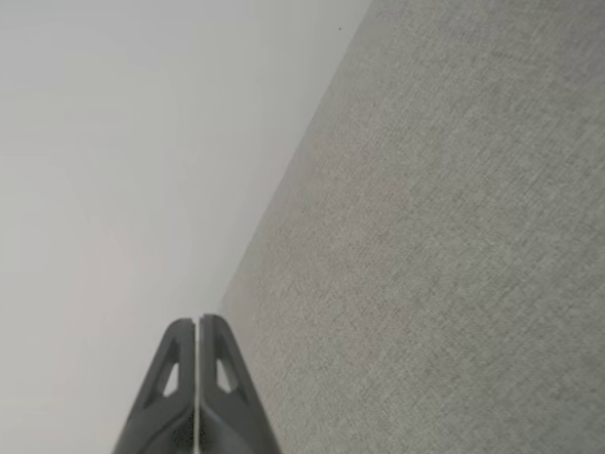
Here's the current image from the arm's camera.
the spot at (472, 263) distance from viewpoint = 19.9 centimeters
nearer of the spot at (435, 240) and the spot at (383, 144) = the spot at (435, 240)
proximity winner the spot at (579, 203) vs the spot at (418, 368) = the spot at (579, 203)
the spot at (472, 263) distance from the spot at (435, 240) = 2.3 centimeters
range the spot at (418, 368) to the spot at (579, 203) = 8.2 centimeters
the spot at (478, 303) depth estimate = 19.1 centimeters
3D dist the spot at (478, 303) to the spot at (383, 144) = 11.3 centimeters
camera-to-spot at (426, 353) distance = 20.3 centimeters
